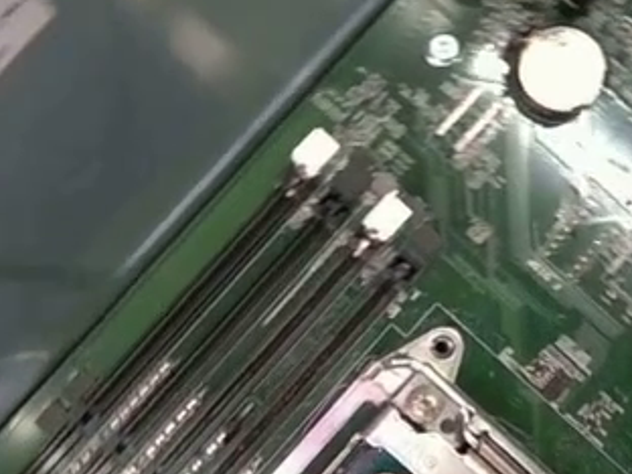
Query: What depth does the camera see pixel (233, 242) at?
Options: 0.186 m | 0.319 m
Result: 0.186 m
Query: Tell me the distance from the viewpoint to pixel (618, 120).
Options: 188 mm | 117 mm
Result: 188 mm
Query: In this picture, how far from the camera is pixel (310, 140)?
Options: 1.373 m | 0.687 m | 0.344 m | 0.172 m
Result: 0.172 m
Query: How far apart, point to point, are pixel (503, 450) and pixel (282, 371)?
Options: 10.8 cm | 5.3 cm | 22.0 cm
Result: 5.3 cm
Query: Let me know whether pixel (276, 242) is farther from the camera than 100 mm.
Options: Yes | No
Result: Yes
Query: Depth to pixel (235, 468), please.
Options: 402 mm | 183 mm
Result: 183 mm
